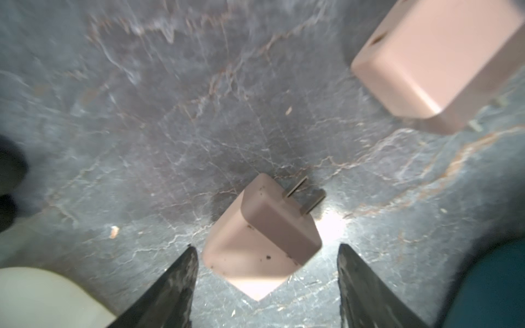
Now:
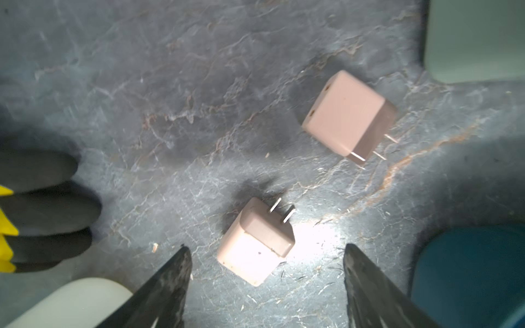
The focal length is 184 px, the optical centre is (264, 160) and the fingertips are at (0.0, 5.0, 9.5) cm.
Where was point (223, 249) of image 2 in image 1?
[214, 242]
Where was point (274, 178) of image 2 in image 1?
[295, 147]
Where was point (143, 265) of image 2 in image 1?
[98, 254]
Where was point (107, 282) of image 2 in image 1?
[49, 274]
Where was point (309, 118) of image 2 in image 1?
[372, 50]
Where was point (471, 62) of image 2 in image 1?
out of view
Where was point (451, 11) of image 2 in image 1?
out of view
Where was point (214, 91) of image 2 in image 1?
out of view
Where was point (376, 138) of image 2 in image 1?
[484, 93]
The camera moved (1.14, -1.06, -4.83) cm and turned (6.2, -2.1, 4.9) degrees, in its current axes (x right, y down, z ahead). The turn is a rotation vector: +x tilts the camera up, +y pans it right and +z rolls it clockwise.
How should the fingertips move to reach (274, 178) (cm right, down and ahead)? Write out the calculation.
Same point in image 1: (295, 147)
Lens distortion: small
Corrected for the turn = (295, 147) rotated by (-6.2, 2.1, -4.9) degrees = (302, 164)
Parallax in x = 302 - 274 = 28 px
Pixels from centre = 302 - 264 = 38 px
Depth = (focal length * move right - pixels from centre * move ahead) / parallax = (184 * 1.14 - 38 * (-4.83)) / 28 = (209.76 - (-183.54)) / 28 = 393.3 / 28 = 14.0 cm
Right of the camera = (x - centre x) * depth / focal length = (274 - 264) * 14.0 / 184 = 0.8 cm
Down from the camera = (y - centre y) * depth / focal length = (178 - 160) * 14.0 / 184 = 1.4 cm
From the fingertips = (right, down, depth) - fingertips = (0.8, 1.4, 14.0) - (0.0, 5.0, 9.5) = (0.8, -3.6, 4.5) cm
Would closing now pinch that exact spot? no
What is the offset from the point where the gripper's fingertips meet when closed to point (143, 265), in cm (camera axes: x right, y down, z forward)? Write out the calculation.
Same point in image 1: (98, 254)
Lens distortion: small
Corrected for the turn = (98, 254) rotated by (-6.2, 2.1, -4.9) degrees = (109, 292)
Parallax in x = 109 - 143 = -34 px
Pixels from centre = 109 - 264 = -155 px
Depth = (focal length * move right - pixels from centre * move ahead) / parallax = (184 * 1.14 - (-155) * (-4.83)) / (-34) = (209.76 - 748.65) / (-34) = -538.89 / (-34) = 15.8 cm
Right of the camera: about -10.4 cm
Down from the camera: about 8.4 cm
From the fingertips = (right, down, depth) - fingertips = (-10.4, 8.4, 15.8) - (0.0, 5.0, 9.5) = (-10.4, 3.4, 6.3) cm
Would closing now pinch that exact spot? no
